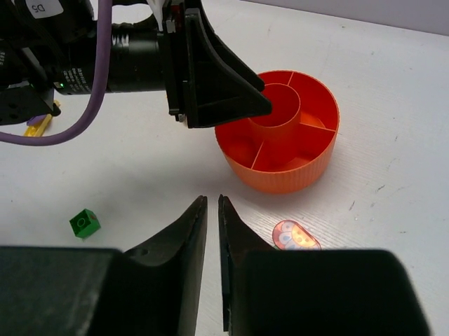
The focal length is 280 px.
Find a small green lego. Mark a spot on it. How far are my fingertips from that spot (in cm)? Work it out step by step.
Where the fingertips would meet: pixel (213, 202), depth ≈ 14.9 cm
Small green lego: pixel (85, 223), depth ≈ 42.0 cm
Ahead = object depth − fingertip depth = 42.0 − 14.9 = 27.1 cm
Right of the fingertips ≈ -20.8 cm
Down from the fingertips ≈ 6.3 cm
Distance = √(ahead² + right² + down²) = √(27.1² + (-20.8)² + 6.3²) = 34.7 cm
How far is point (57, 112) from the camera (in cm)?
26.1
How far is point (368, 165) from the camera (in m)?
0.376
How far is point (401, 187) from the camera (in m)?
0.353
